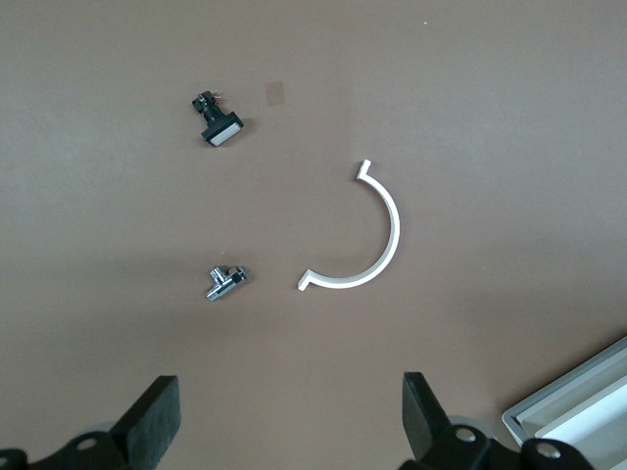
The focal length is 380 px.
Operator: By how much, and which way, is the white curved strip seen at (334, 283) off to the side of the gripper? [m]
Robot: right by 0.034m
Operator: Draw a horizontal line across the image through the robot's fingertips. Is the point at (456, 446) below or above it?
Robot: below
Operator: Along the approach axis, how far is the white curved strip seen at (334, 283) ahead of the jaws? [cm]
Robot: 35.2cm
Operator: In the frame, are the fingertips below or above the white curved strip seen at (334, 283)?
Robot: below
